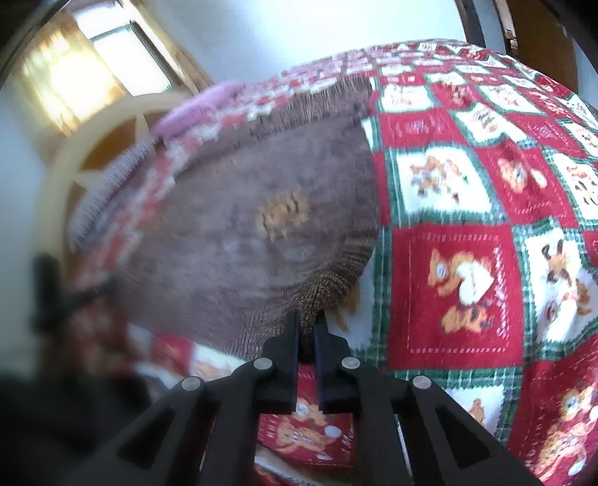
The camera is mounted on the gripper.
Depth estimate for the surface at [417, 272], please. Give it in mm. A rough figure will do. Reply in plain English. Roughly 135 millimetres.
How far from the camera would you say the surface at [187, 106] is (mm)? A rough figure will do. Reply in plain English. 1059 millimetres.
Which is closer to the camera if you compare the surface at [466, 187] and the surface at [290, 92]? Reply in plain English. The surface at [466, 187] is in front.
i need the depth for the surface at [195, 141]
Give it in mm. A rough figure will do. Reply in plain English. It's about 728 millimetres away.
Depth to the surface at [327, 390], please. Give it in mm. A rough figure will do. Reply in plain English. About 62 millimetres.
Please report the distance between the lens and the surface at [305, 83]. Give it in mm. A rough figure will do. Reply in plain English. 626 millimetres or so.
